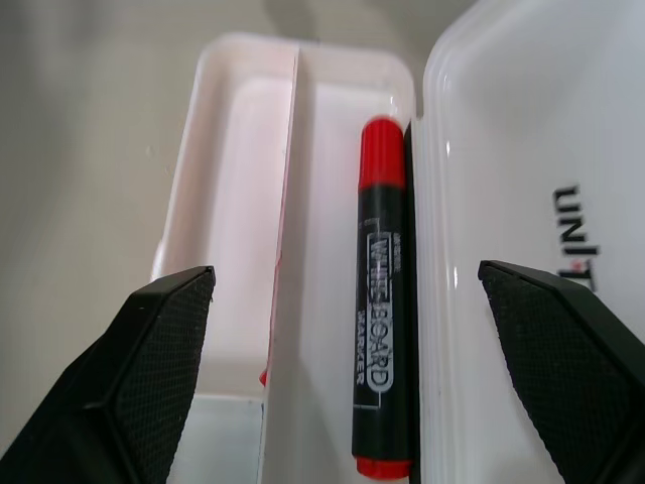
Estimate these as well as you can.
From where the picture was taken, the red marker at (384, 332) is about 0.124 m away.
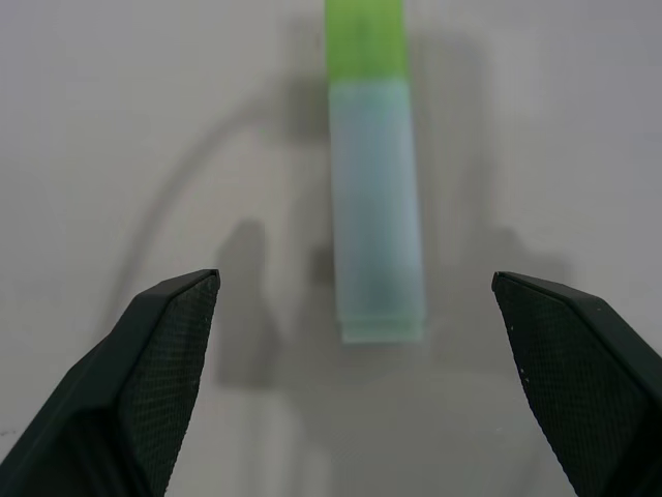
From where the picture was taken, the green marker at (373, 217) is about 0.120 m away.
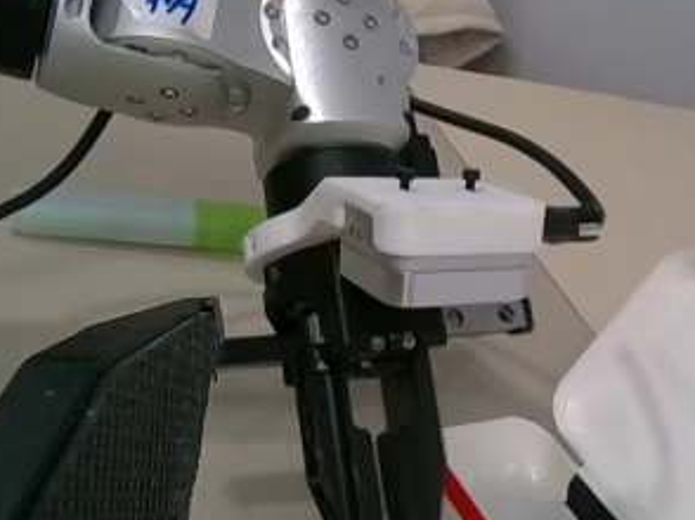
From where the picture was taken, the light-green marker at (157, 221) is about 0.432 m away.
